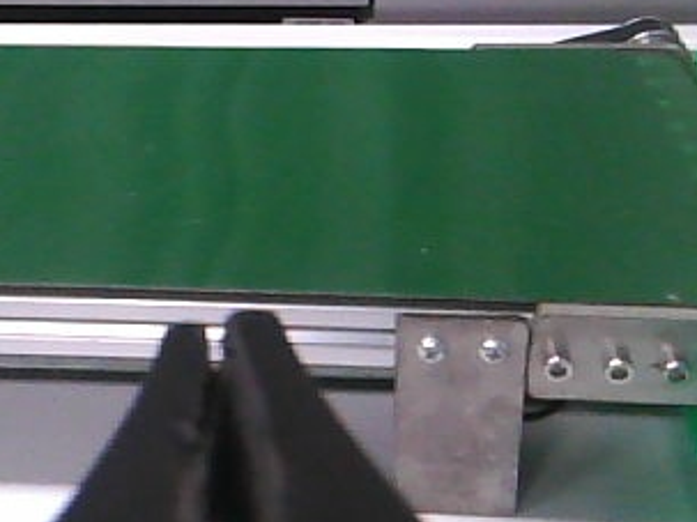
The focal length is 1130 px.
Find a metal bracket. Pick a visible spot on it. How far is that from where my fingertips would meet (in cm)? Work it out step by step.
Where the fingertips would meet: pixel (240, 406), depth ≈ 11.7 cm
Metal bracket: pixel (461, 364), depth ≈ 29.8 cm
Forward = object depth - fingertip depth = 29.8 - 11.7 = 18.1 cm
Right of the fingertips ≈ 6.3 cm
Down from the fingertips ≈ 3.9 cm
Straight-line distance = √(forward² + right² + down²) = √(18.1² + 6.3² + 3.9²) = 19.6 cm
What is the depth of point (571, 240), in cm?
31.8
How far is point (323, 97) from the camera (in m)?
0.40
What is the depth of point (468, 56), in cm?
42.0
